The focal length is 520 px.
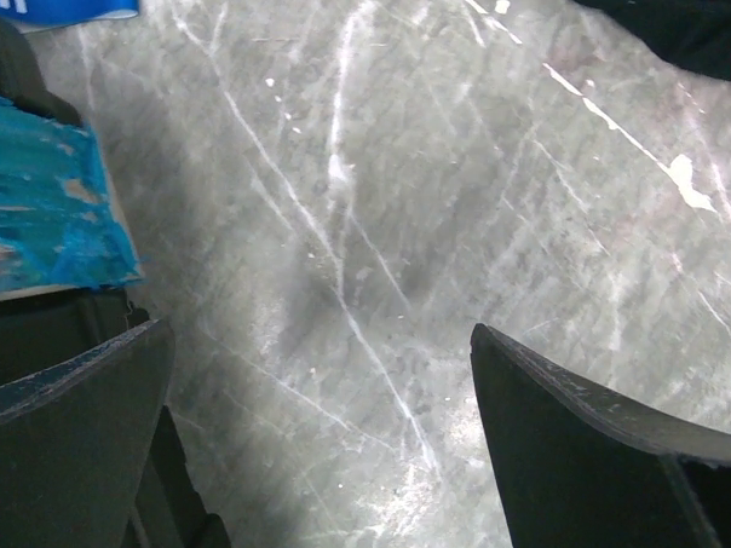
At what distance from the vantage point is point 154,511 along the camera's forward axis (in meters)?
0.186

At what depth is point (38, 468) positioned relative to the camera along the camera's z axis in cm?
8.2

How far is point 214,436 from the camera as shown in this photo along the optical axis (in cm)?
28.3

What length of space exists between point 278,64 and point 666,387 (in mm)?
267

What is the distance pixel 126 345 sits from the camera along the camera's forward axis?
11.8 centimetres

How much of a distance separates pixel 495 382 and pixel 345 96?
0.648 feet

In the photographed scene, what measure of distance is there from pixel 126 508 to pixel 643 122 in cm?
28.7

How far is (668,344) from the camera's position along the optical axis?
0.280m

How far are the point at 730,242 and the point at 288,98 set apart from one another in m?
0.243

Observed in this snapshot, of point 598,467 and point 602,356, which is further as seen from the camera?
point 602,356

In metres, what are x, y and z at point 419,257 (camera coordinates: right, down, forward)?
(0.028, -0.009, 0.279)

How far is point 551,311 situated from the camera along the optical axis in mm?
280

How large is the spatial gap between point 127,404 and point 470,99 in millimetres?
229

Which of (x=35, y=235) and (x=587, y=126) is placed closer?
(x=35, y=235)

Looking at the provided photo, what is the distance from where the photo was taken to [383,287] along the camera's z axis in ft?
0.919

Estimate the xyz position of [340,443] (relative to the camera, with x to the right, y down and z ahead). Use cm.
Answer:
(-1.4, 9.2, 28.3)

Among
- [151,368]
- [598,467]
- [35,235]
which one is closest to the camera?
[598,467]

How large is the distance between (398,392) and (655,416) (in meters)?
0.203

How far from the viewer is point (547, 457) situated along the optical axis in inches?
3.80

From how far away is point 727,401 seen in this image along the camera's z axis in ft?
0.919

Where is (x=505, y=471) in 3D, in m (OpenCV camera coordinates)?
(0.032, 0.045, 0.121)

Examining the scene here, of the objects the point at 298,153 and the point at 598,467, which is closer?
the point at 598,467

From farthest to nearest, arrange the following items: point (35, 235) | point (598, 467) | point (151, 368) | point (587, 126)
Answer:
point (587, 126) → point (35, 235) → point (151, 368) → point (598, 467)
